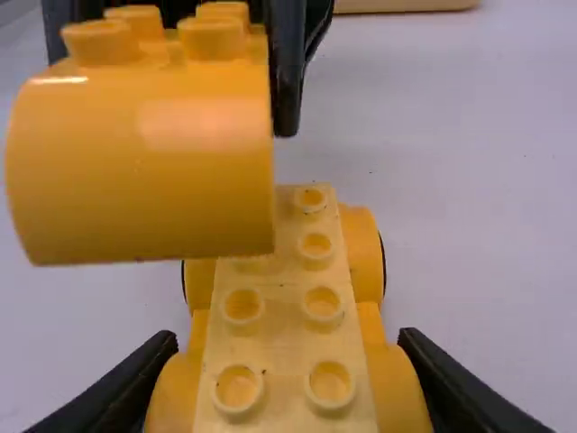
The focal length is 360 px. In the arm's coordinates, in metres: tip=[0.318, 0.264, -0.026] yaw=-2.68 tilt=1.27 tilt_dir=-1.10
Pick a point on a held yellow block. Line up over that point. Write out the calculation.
Held yellow block: pixel (149, 162)
Going straight down, the gripper lands at: (292, 350)
Gap right in the picture ≈ -0.017 m
Gap up in the picture ≈ -0.009 m (as if seen from straight overhead; perspective puts the point's pixel above the landing spot)
Picture right, in the arm's axes = (cos(yaw), sin(yaw)) = (cos(-2.68), sin(-2.68)) = (-0.895, -0.445)
Picture up, in the arm's axes = (-sin(yaw), cos(yaw)) = (0.445, -0.895)
Move = gap right × picture right + gap up × picture up = -0.017 × (-0.895, -0.445) + (-0.009) × (0.445, -0.895) = (0.011, 0.016) m
Target = tip + move = (0.318, 0.264) + (0.011, 0.016) = (0.329, 0.280) m
Length of the move = √(0.011² + 0.016²) = 0.019 m
Lined up before moving (within 0.02 m)? 0.019 < 0.02, so yes
